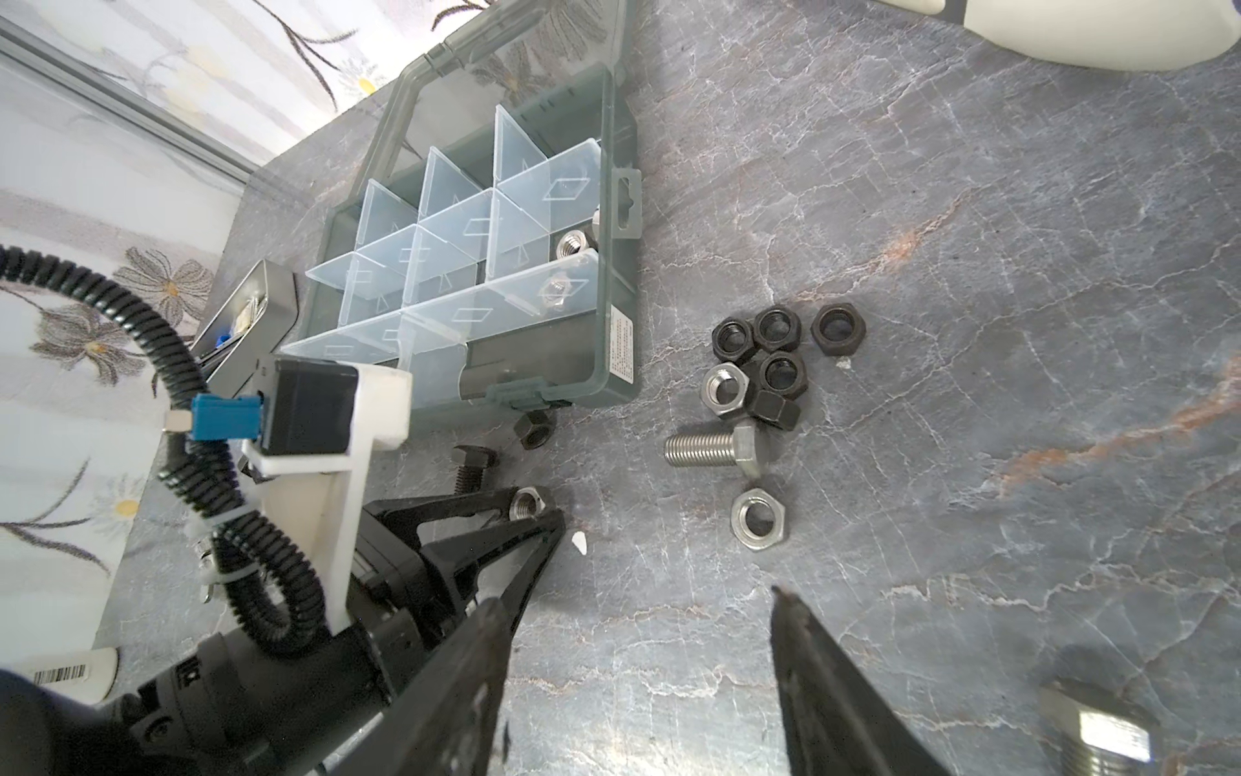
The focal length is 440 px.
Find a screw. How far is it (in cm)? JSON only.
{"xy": [739, 445], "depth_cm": 19.4}
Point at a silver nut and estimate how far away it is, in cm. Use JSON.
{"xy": [756, 496], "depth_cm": 19.5}
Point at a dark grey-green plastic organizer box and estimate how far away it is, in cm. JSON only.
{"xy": [545, 324], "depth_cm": 29.9}
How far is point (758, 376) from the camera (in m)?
0.21
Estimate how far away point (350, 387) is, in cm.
16.1
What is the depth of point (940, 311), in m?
0.19
